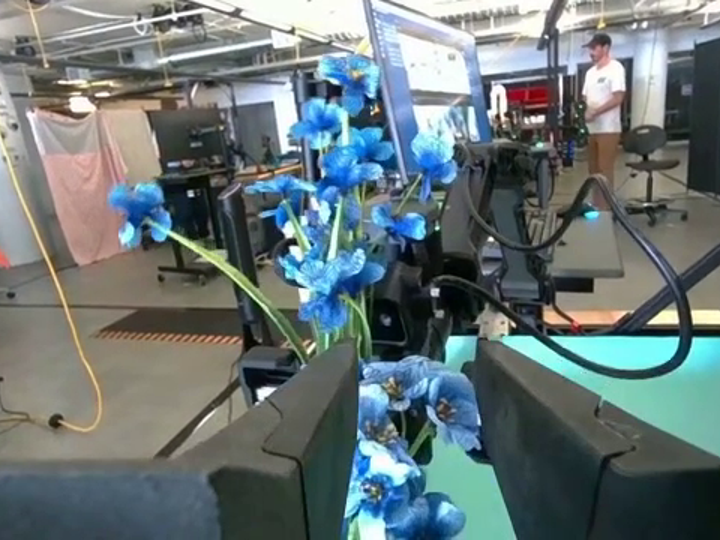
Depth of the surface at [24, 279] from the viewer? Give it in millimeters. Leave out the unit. 5165
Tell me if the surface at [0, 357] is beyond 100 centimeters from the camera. Yep.
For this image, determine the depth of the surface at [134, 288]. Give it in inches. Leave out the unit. 177.5
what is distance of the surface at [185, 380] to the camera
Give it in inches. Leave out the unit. 109.1
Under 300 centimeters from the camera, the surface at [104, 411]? Yep.
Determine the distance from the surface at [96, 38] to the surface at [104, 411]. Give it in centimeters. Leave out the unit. 478.7
